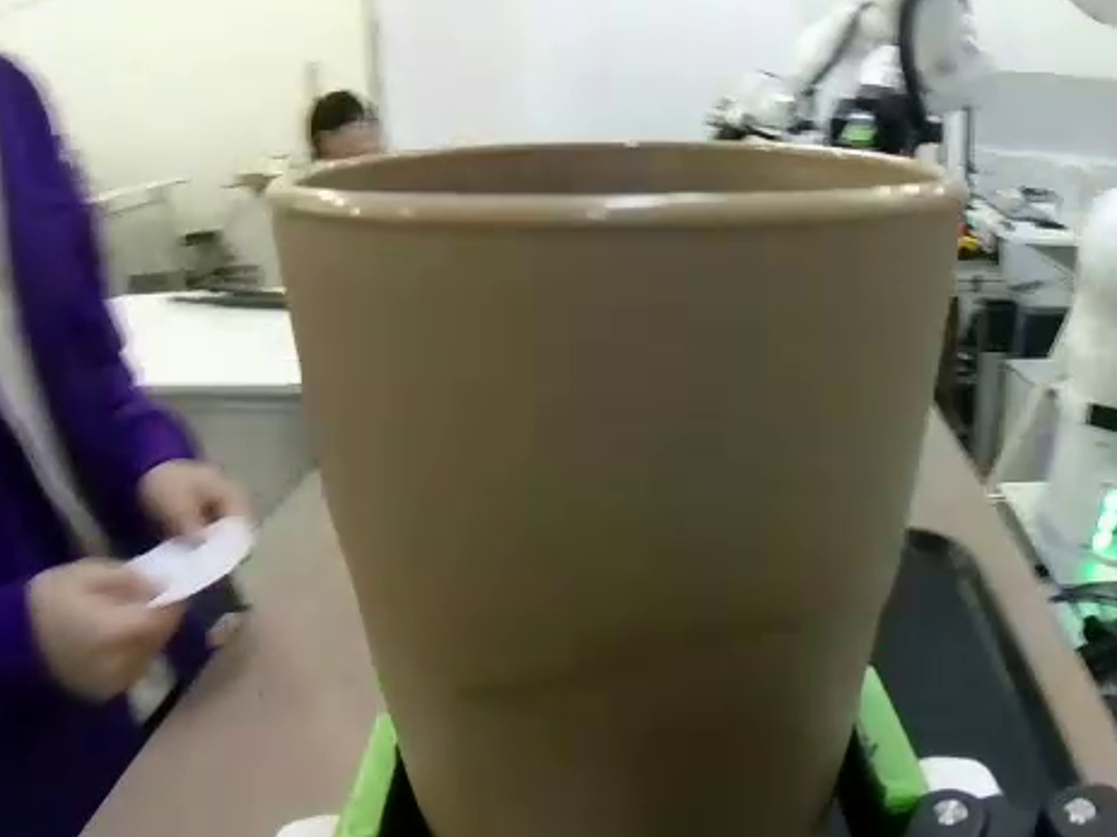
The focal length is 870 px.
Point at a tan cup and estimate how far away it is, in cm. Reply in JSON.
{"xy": [618, 382], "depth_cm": 6.4}
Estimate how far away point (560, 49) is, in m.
3.094
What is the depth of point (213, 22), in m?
3.483
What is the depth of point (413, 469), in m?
0.072
